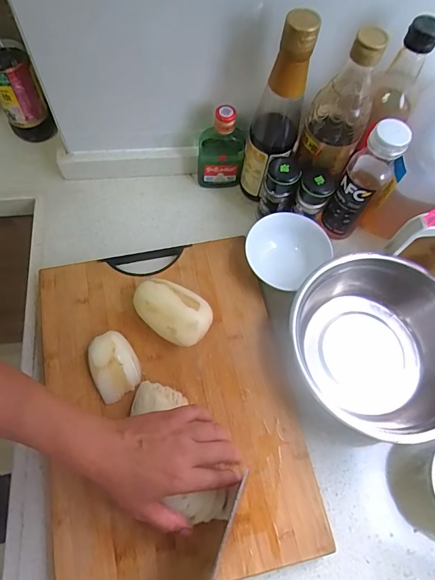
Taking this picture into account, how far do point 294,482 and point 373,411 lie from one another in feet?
0.43

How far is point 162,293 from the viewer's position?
46.0cm

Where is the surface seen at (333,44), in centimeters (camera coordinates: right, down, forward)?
(15.3, -32.4, 52.0)

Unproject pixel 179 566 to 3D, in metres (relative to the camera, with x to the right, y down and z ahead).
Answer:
(-0.038, 0.272, 0.401)

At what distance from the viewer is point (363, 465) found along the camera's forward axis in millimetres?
468

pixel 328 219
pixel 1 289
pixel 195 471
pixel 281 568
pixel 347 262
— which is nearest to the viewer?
pixel 195 471

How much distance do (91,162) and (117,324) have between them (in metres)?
0.25

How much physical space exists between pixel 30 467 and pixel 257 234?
39.0 cm

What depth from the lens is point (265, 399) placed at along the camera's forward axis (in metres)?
0.47

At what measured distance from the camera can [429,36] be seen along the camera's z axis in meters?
0.40

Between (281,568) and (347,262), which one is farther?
(347,262)

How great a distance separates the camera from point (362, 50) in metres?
0.38

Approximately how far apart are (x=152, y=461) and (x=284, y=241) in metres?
0.32

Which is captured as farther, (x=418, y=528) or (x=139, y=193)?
(x=139, y=193)

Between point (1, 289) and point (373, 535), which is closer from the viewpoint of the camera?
point (373, 535)

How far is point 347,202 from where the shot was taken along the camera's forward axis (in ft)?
1.66

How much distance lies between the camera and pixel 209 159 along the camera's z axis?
1.837ft

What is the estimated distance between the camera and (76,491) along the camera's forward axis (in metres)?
0.41

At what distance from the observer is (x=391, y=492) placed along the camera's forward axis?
462mm

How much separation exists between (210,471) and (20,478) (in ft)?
0.72

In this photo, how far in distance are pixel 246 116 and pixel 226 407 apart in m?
0.38

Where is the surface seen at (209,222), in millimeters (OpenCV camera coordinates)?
(-13, -99, 581)

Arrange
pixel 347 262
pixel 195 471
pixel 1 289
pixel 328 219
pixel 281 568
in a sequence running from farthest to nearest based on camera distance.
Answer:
1. pixel 1 289
2. pixel 328 219
3. pixel 347 262
4. pixel 281 568
5. pixel 195 471
